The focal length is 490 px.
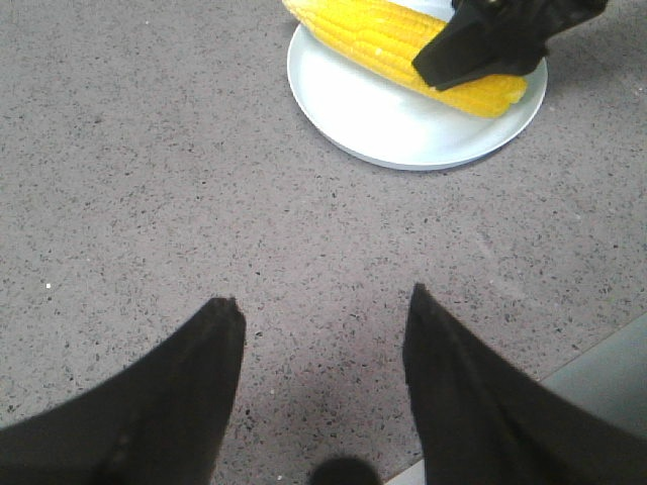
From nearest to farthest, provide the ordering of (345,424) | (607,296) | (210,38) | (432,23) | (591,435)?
(591,435), (345,424), (607,296), (432,23), (210,38)

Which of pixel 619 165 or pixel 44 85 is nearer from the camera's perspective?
pixel 619 165

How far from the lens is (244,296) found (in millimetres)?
296

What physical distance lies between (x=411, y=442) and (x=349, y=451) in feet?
0.11

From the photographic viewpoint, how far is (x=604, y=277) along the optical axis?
0.30m

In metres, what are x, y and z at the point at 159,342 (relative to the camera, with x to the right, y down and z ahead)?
(-0.094, 0.070, 0.284)

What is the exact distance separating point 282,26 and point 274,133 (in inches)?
4.34

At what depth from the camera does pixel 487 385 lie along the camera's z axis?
8.1 centimetres

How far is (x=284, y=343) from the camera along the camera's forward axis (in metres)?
0.28

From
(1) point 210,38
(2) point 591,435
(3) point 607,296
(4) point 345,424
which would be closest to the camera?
(2) point 591,435

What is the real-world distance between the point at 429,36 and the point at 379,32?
0.109ft

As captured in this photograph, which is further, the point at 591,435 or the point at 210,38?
the point at 210,38

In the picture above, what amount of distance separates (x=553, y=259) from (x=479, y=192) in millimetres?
61

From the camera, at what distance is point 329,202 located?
1.069ft

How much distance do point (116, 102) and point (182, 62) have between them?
0.06 metres

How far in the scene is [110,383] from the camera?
3.13 inches

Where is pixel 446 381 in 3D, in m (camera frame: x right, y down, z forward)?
(0.024, 0.031, 0.096)

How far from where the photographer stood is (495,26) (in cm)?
26.9

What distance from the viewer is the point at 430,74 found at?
0.31m

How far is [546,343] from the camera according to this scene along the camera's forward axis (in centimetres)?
28.0

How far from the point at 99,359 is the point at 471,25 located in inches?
10.94

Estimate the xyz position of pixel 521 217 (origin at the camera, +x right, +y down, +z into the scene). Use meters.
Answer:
(0.126, -0.002, 0.318)

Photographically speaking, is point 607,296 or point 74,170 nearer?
point 607,296
